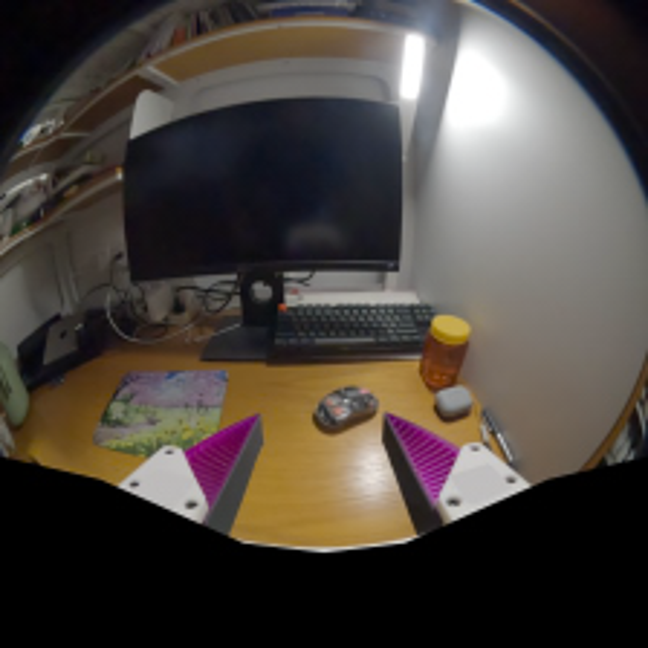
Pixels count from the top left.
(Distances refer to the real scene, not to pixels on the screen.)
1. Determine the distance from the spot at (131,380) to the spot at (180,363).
approximately 12.7 cm
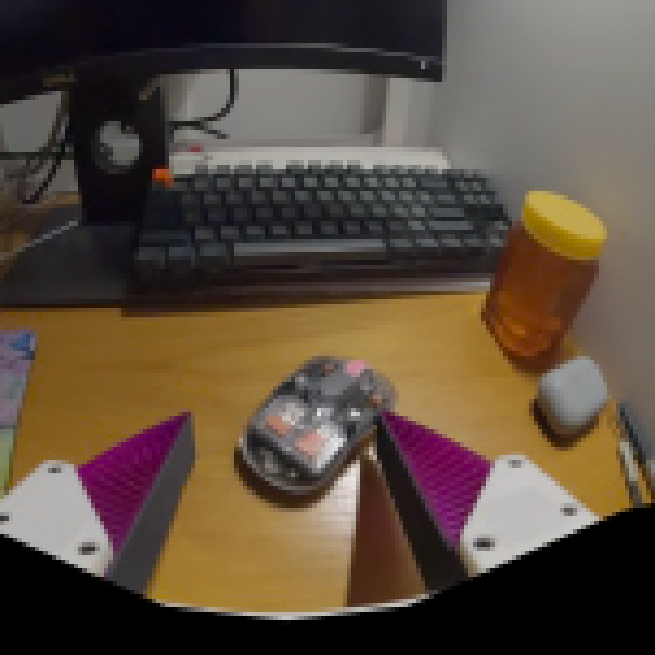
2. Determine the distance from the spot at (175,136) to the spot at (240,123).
approximately 10.2 cm
